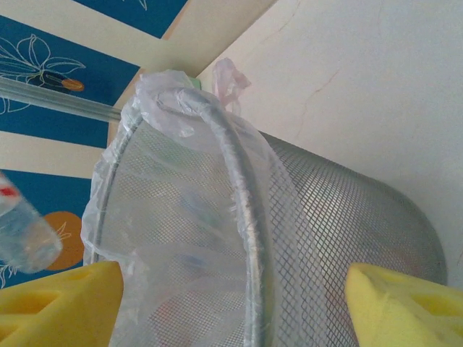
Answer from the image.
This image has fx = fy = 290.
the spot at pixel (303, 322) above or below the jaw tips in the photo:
Below
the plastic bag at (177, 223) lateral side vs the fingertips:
Left
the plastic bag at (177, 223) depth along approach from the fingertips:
19 cm
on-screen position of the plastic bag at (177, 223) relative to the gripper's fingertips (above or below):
Above
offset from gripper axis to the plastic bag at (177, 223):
6 cm to the left, 12 cm down
